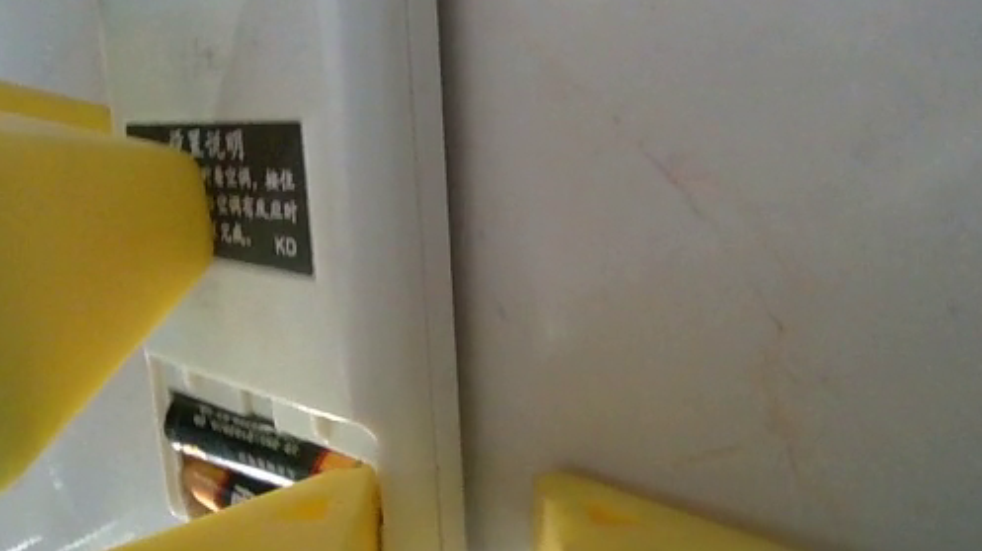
axial distance tip to the battery near (257, 453): 1 cm
the remote control near (283, 34) horizontal offset from tool tip: 2 cm left
required vertical end effector shift to the remote control near (283, 34), wrist frame: 5 cm up
the battery near (257, 453) lateral side vs the fingertips: left
